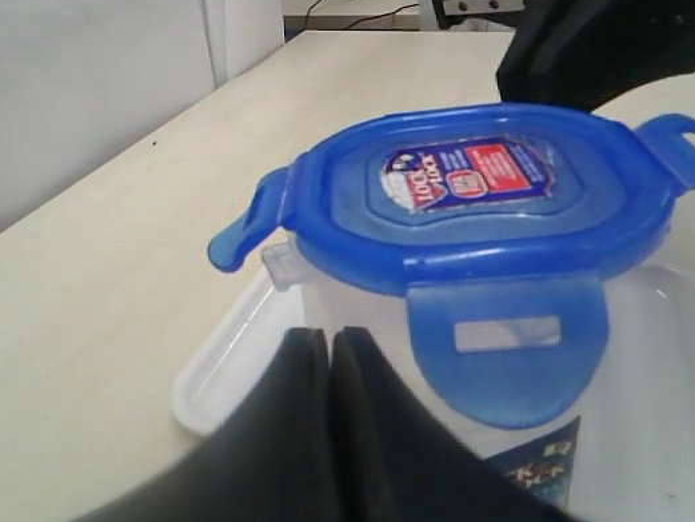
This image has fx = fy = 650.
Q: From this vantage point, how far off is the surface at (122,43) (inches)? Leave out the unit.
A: 24.9
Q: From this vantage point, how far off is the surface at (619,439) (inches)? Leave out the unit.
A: 11.9
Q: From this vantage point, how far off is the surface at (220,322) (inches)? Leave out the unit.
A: 15.7
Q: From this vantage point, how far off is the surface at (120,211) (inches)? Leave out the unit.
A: 21.0
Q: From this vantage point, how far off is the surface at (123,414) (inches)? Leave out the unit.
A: 13.5
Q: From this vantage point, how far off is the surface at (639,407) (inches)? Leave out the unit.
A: 12.5
